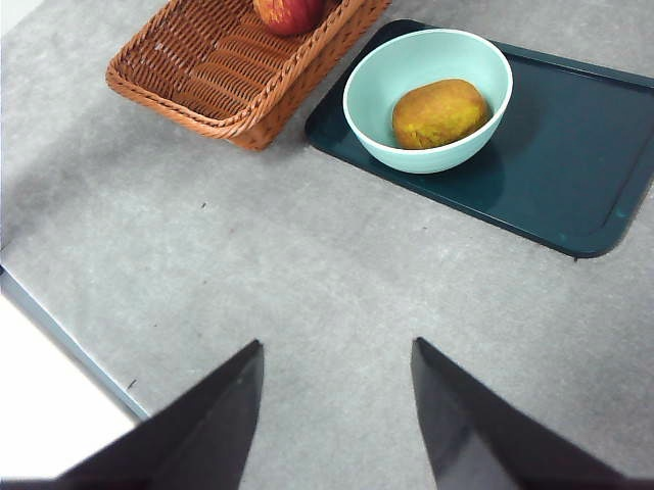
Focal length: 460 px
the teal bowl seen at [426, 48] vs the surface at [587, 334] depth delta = 0.083m
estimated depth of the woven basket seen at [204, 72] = 0.487m
